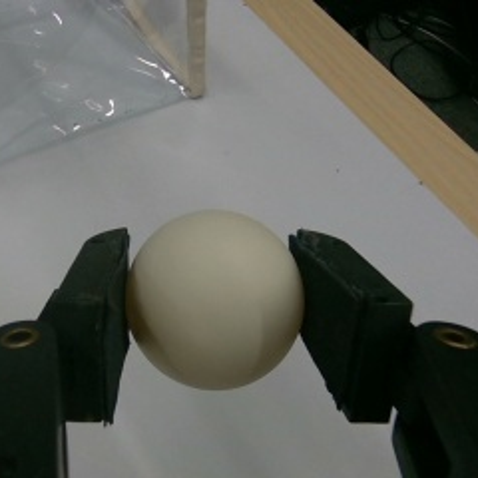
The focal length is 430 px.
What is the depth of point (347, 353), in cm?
7.3
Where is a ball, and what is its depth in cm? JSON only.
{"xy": [214, 277], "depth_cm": 7.9}
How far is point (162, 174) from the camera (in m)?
0.252
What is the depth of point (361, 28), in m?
1.427
